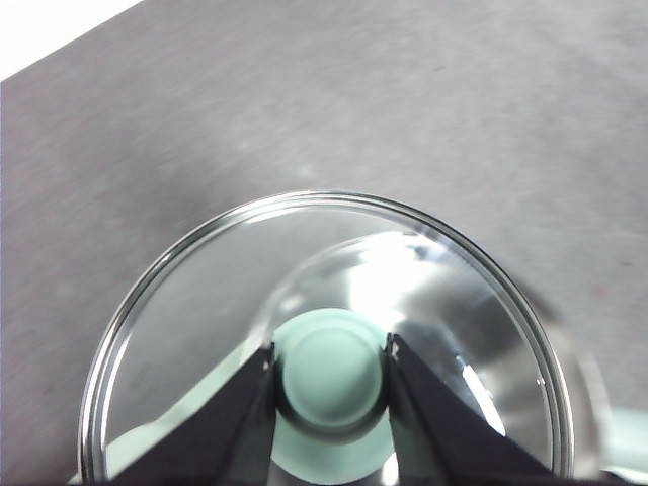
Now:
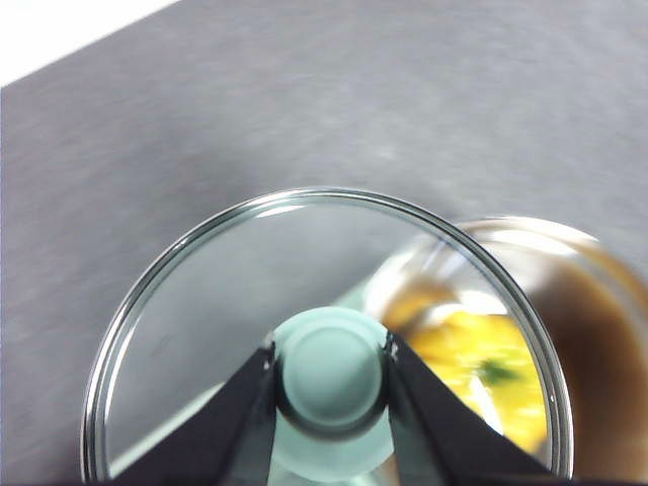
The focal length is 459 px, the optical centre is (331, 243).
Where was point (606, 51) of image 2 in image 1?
[514, 51]
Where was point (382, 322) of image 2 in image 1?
hidden
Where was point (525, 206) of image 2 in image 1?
[446, 213]
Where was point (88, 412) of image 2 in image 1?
moved
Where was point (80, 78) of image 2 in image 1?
out of view
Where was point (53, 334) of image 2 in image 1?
out of view
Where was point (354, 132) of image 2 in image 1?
[269, 154]
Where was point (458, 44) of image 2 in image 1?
[368, 56]
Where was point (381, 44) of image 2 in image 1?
[290, 62]
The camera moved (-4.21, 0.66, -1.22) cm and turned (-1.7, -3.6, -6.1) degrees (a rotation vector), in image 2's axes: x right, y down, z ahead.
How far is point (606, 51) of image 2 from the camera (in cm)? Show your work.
Same point in image 1: (514, 51)
Lens distortion: small
Corrected for the turn = (514, 51) rotated by (1.7, 3.6, 6.1) degrees = (572, 52)
Disparity in x = 572 - 606 = -34 px
Pixels from centre = 572 - 331 = 241 px
Depth = (focal length · move right - pixels from centre · move ahead) / disparity = (459 · (-4.21) - 241 · (-1.22)) / (-34) = (-1932.39 - (-294.02)) / (-34) = -1638.37 / (-34) = 48.2 cm
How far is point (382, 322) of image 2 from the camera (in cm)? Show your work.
Same point in image 1: hidden, so can't triangulate
Estimated depth ≈ 19.4 cm
